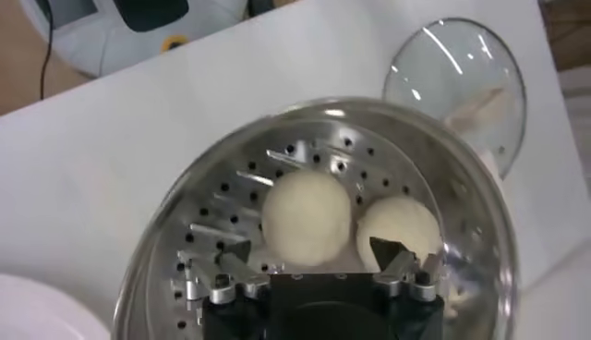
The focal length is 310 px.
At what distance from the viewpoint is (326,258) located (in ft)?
0.769

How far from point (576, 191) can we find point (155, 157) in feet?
2.367

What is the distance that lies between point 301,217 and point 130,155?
0.801 ft

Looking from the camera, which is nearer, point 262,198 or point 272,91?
point 262,198

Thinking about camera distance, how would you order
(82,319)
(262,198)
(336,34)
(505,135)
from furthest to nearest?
1. (505,135)
2. (336,34)
3. (82,319)
4. (262,198)

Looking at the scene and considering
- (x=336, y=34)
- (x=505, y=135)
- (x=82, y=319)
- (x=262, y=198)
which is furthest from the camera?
(x=505, y=135)

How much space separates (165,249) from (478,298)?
27.0 centimetres

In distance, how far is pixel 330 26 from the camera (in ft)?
1.395

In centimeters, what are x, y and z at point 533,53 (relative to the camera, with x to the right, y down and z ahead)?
(41.3, -21.2, 53.5)

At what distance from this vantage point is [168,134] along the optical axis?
0.367m

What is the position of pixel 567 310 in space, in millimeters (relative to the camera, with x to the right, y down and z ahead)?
(416, 212, 472)

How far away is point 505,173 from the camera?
0.512 m

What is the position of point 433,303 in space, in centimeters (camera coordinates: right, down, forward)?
(6.5, 6.3, 14.7)

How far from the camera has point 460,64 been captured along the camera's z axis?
48.9 centimetres

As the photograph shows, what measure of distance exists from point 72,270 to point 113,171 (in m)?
0.118

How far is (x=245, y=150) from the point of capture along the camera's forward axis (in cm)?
24.5

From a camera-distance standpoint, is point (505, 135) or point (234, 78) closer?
point (234, 78)

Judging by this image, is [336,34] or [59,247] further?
[336,34]

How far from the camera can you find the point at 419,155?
0.280 metres

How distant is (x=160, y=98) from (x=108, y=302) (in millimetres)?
245

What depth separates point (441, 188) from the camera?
0.951 ft

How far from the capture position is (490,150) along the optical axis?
502mm

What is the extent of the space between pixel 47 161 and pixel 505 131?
65.0 centimetres
